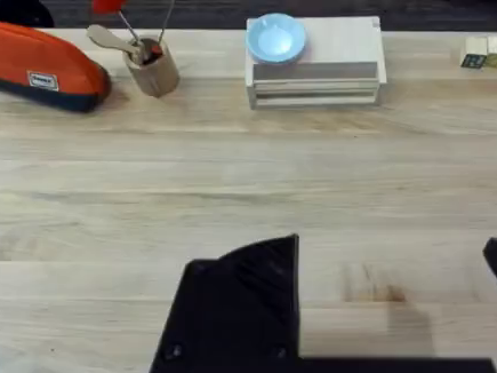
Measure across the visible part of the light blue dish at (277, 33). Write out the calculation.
Real span: about 7.8 cm
Edge pixels: (246, 38), (305, 38)
Span in pixels = 305 - 246 = 59 px
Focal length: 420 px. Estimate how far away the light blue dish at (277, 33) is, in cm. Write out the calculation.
Distance = focal length * real span / span in pixels = 420 * 7.8 / 59 = 55.5 cm
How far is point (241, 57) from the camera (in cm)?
62.4
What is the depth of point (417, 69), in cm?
61.6
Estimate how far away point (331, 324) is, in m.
0.49
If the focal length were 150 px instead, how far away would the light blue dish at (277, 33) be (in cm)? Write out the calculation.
Distance = focal length * real span / span in pixels = 150 * 7.8 / 59 = 19.8 cm
